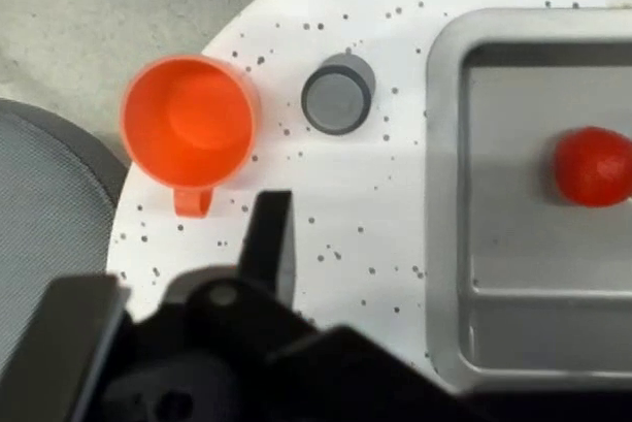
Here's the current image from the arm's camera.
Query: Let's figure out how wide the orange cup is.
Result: Roughly 5.9cm.
